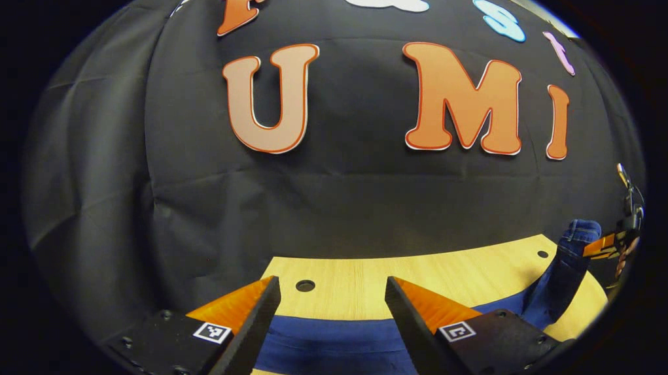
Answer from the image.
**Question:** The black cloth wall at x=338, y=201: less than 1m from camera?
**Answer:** yes

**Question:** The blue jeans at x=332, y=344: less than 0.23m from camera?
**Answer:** no

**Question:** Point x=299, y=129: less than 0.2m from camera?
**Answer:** no

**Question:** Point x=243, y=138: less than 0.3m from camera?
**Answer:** no

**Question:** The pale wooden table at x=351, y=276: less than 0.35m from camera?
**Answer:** no

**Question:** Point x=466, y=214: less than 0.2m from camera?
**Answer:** no

